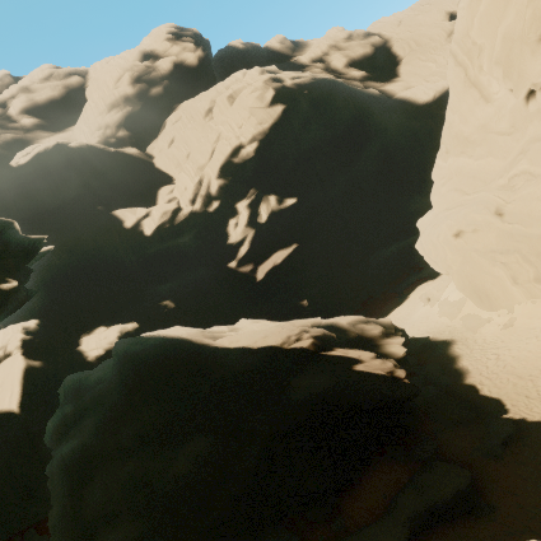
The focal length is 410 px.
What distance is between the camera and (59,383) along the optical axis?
3789 centimetres

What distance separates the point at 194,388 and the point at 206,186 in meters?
39.9

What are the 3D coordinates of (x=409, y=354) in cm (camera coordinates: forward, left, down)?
(2724, -868, 511)

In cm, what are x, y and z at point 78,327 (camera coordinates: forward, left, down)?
(4541, 2163, 619)

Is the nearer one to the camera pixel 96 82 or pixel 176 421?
pixel 176 421

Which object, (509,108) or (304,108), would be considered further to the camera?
(304,108)

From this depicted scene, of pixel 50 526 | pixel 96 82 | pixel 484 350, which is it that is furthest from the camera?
pixel 96 82

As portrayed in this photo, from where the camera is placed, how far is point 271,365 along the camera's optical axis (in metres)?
19.7

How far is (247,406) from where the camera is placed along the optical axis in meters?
18.4

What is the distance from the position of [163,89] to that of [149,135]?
933 cm

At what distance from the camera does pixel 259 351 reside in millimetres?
20495

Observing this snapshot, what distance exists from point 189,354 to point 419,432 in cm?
1104

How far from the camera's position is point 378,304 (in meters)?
55.7

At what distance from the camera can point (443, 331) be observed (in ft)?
100

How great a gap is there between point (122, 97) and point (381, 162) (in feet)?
149

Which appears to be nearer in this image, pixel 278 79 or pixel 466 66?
pixel 466 66

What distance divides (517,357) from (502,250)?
6.88 metres

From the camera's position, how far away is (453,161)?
30.9 m

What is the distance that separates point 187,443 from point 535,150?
81.4 feet

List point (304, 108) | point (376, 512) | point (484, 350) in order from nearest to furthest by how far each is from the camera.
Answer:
point (376, 512)
point (484, 350)
point (304, 108)

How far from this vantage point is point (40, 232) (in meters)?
54.0

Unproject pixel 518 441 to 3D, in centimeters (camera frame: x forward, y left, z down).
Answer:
(1697, -933, 630)

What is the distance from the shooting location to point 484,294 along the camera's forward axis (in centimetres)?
2725
